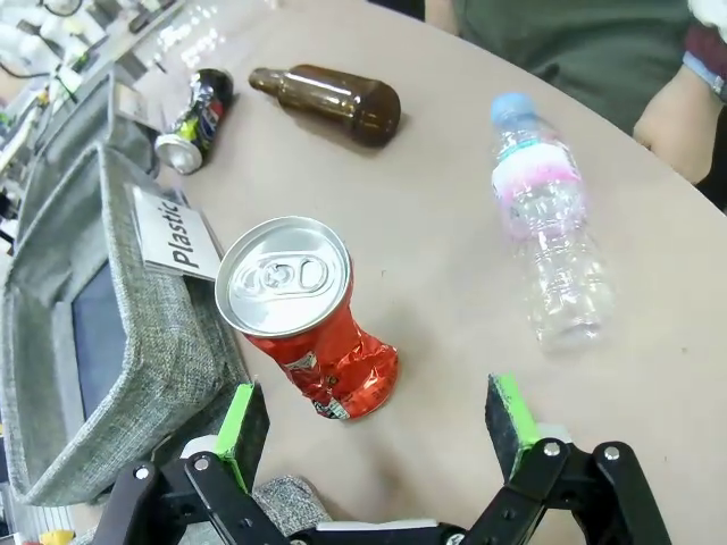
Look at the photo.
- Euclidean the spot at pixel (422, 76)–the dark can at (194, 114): 0.246 m
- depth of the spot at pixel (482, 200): 0.270 m
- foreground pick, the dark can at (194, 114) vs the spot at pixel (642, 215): The spot at pixel (642, 215)
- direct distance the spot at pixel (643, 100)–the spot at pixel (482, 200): 0.178 m
